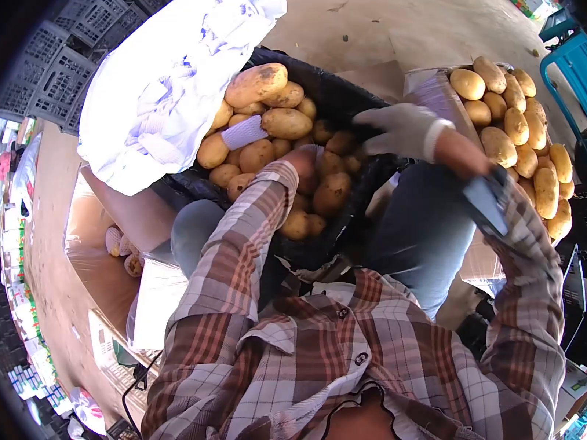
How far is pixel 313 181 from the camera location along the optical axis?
1.665 ft

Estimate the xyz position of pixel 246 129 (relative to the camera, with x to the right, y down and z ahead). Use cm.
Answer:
(-10.7, -20.3, 47.3)

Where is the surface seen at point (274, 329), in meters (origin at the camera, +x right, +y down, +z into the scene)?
(-0.021, 0.109, 0.206)

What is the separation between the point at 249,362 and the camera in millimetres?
173

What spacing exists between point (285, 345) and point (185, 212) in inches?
11.37

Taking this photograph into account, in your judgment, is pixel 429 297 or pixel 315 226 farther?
pixel 315 226

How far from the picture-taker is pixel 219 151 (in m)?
0.485

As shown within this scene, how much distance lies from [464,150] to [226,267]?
0.945 feet

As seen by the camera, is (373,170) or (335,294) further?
(373,170)

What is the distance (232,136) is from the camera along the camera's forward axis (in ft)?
1.541

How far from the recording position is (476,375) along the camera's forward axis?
108mm

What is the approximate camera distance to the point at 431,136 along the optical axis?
0.658 feet

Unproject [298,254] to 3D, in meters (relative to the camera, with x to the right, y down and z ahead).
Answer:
(0.009, 0.061, 0.394)

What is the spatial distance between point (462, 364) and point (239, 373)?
202mm

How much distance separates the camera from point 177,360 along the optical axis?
0.508 ft

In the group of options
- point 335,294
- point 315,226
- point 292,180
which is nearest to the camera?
point 335,294

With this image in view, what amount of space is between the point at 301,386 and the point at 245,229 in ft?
0.619

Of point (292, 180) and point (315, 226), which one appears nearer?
point (292, 180)

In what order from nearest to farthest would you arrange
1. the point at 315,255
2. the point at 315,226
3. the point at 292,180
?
the point at 292,180, the point at 315,255, the point at 315,226

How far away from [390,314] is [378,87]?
74.2cm

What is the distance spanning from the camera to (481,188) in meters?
0.165

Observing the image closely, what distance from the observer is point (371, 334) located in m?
0.214

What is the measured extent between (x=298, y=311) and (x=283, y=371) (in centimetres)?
13.4
